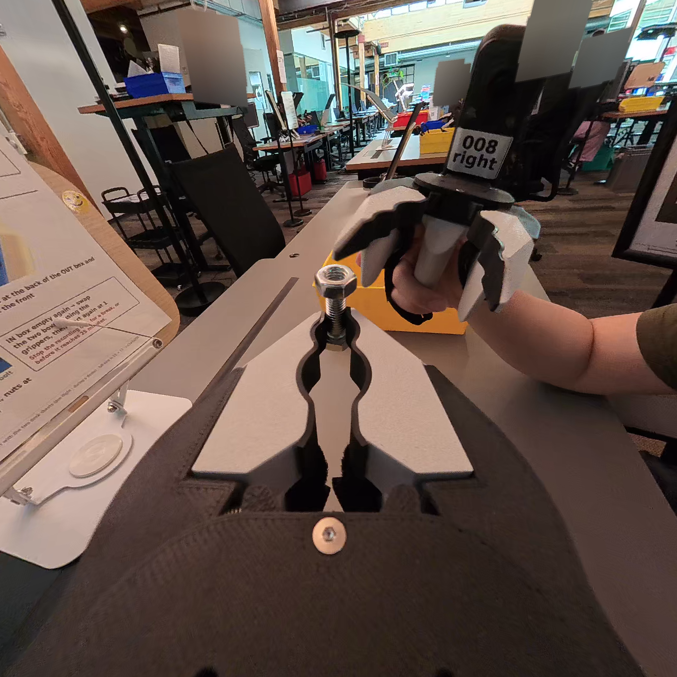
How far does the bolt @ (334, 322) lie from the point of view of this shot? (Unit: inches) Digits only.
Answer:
5.2
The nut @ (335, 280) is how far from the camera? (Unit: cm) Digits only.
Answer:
12.1
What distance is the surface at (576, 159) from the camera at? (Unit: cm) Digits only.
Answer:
328.7
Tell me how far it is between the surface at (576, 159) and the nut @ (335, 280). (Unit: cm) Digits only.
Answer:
466.9
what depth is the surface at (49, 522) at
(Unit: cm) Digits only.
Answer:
33.1
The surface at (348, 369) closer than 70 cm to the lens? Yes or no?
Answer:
Yes
